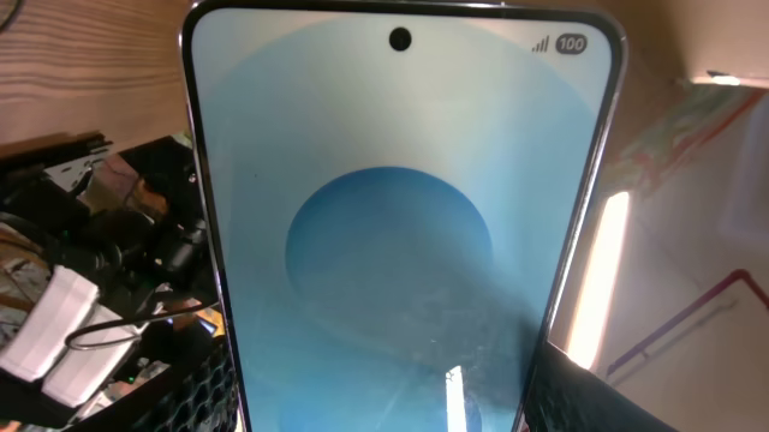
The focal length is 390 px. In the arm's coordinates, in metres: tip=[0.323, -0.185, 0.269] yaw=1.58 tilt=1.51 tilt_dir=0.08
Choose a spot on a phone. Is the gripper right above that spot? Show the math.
Phone: at (401, 118)
Going straight down, the gripper lands at: (381, 354)
Error right in the image ≈ 0.046 m
Error up in the image ≈ 0.009 m
Image right, in the arm's axes = (cos(yaw), sin(yaw)) = (cos(1.58), sin(1.58)) = (-0.009, 1.000)
Image up, in the arm's axes = (-sin(yaw), cos(yaw)) = (-1.000, -0.009)
Move = error right * image right + error up * image up = 0.046 * (-0.009, 1.000) + 0.009 * (-1.000, -0.009) = (-0.009, 0.046) m
Goal = tip + move = (0.323, -0.185) + (-0.009, 0.046) = (0.314, -0.139) m
Length of the move = sqrt((-0.009)^2 + 0.046^2) = 0.047 m
Lined up (within 0.02 m)? 0.047 >= 0.02, so no
